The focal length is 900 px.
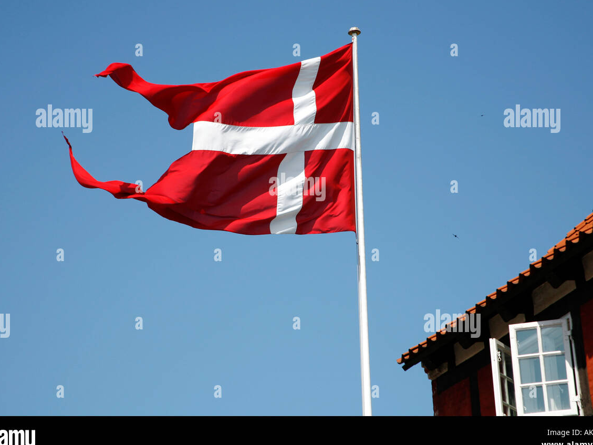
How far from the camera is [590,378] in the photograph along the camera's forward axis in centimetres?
1294

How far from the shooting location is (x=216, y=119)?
12.6 meters

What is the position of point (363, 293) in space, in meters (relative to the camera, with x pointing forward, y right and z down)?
(11.03, 0.83, 0.87)

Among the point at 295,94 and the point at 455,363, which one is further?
the point at 455,363

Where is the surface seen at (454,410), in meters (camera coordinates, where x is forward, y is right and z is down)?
(15.42, 2.72, 3.22)

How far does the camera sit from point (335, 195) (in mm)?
12176

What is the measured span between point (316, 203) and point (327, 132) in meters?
1.11

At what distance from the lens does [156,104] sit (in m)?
12.6

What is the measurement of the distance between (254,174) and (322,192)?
38.8 inches

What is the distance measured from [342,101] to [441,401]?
6.11 m

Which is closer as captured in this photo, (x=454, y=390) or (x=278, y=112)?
(x=278, y=112)

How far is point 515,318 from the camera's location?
14407 mm

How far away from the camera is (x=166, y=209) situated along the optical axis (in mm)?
11922

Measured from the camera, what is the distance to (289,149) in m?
12.5

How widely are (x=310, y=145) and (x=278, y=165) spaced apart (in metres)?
0.55

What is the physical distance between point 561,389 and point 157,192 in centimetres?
658

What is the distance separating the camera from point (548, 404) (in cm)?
1326

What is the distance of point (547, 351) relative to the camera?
1365cm

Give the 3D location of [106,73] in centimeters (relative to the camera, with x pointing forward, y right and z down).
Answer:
(1225, -261, -205)

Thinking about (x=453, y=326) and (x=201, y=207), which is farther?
(x=453, y=326)
